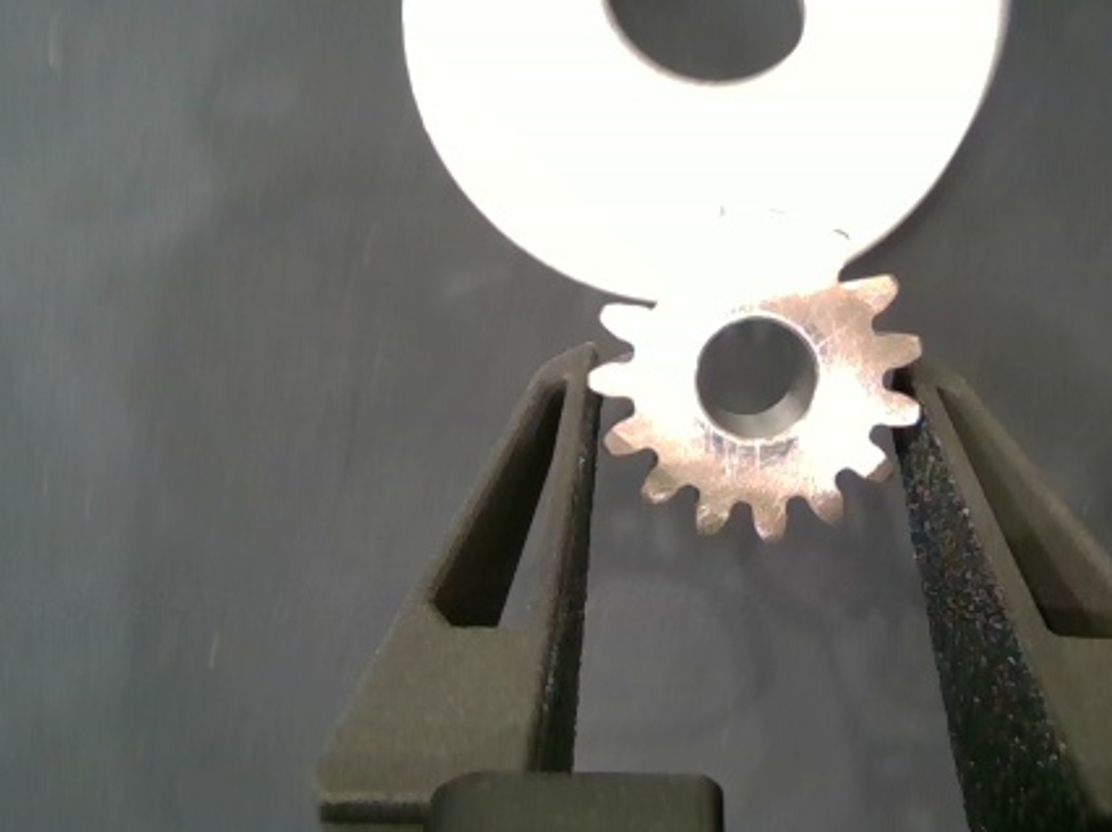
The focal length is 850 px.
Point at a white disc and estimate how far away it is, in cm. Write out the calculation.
Pixel: (606, 152)
Edges: (424, 117), (972, 117)
Span in the image = 972 − 424 = 548 px
True span ≈ 12.7 cm
Depth = focal length × true span / span in the image = 850 × 12.7 / 548 = 19.7 cm
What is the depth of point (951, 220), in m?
0.204
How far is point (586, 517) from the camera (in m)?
0.098
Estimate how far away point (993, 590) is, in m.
0.083
